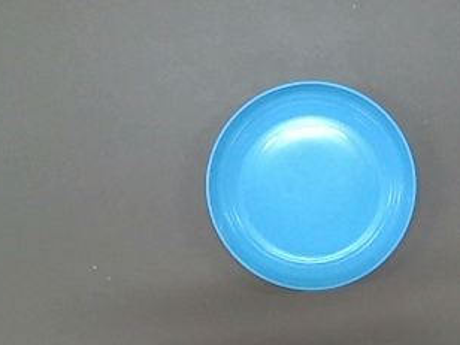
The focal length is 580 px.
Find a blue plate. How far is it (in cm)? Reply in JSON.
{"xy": [311, 171], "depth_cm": 56.3}
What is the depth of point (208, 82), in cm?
55.8
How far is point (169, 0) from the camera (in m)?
0.548
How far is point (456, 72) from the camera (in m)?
0.558
